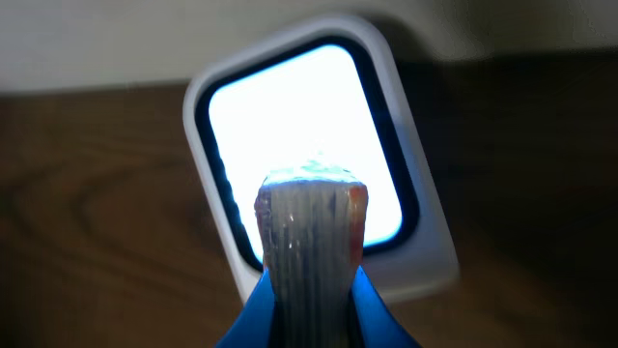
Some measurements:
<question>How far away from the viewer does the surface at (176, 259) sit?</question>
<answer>It's roughly 0.209 meters from the lens.</answer>
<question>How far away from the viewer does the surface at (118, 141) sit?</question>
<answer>It's roughly 0.248 meters from the lens.</answer>
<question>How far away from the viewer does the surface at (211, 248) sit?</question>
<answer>It's roughly 0.203 meters from the lens.</answer>
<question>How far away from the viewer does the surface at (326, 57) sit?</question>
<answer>It's roughly 0.114 meters from the lens.</answer>
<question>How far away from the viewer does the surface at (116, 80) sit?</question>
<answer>It's roughly 0.258 meters from the lens.</answer>
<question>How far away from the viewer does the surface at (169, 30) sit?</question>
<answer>It's roughly 0.190 meters from the lens.</answer>
